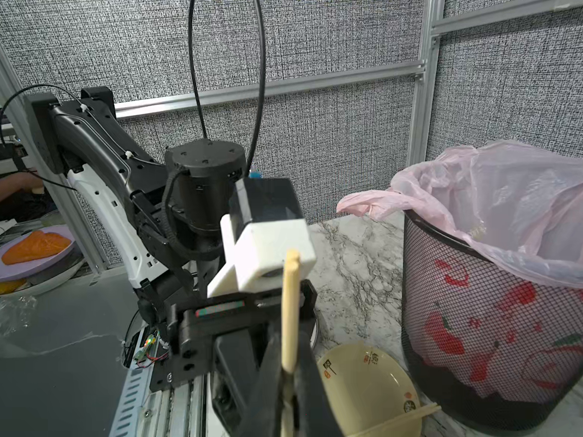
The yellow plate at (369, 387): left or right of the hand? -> right
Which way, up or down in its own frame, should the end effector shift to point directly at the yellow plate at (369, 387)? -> down
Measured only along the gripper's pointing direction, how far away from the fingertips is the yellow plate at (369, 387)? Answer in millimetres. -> 167 millimetres
